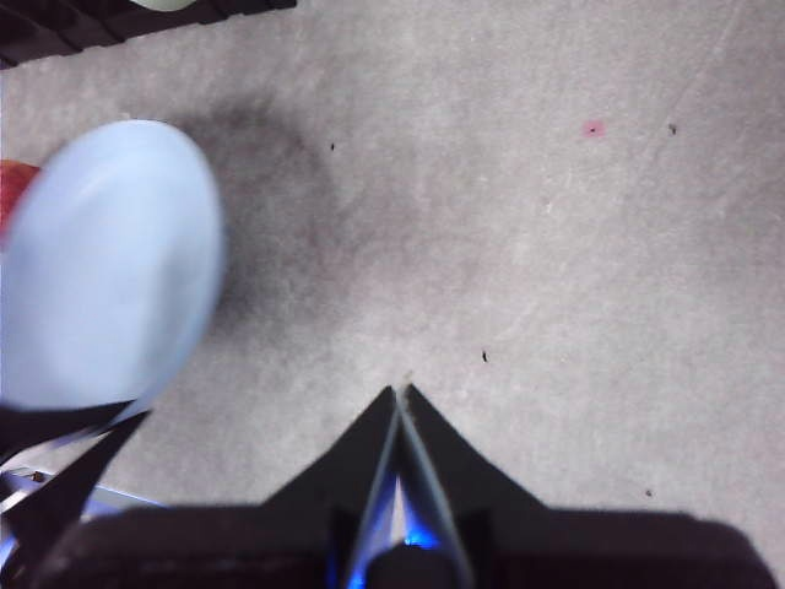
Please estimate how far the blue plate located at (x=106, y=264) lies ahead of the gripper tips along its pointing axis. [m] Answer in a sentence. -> The axial distance from the jaws to the blue plate located at (x=106, y=264) is 0.217 meters.
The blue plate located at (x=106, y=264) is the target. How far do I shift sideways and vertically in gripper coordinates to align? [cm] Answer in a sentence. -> It's 18.5 centimeters left and 3.7 centimeters down in the gripper's frame.
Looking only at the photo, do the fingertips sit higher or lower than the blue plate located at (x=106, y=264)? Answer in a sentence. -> In the photo, the fingertips appear lower than the blue plate located at (x=106, y=264).
